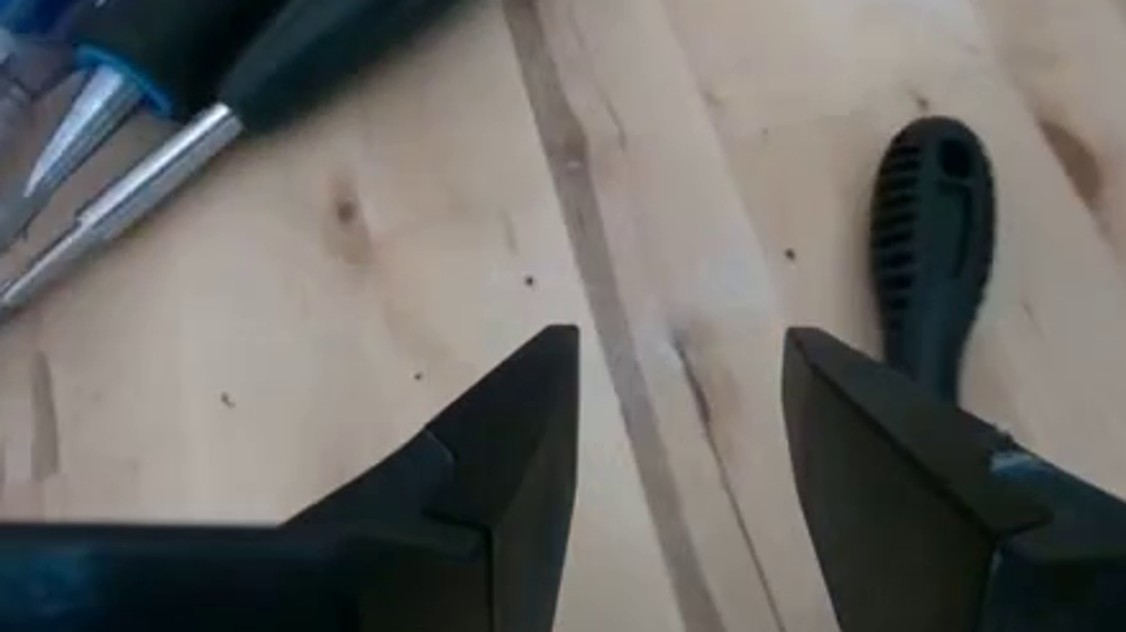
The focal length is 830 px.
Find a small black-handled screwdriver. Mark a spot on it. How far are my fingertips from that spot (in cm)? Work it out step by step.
Where the fingertips would meet: pixel (687, 353), depth ≈ 10.9 cm
Small black-handled screwdriver: pixel (930, 246), depth ≈ 18.1 cm
Ahead = object depth - fingertip depth = 18.1 - 10.9 = 7.2 cm
Right of the fingertips ≈ 6.0 cm
Down from the fingertips ≈ -1.1 cm
Distance = sqrt(ahead^2 + right^2 + down^2) = sqrt(7.2^2 + 6.0^2 + (-1.1)^2) = 9.4 cm
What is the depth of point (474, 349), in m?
0.186
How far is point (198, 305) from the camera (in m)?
0.187
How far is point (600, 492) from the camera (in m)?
0.175
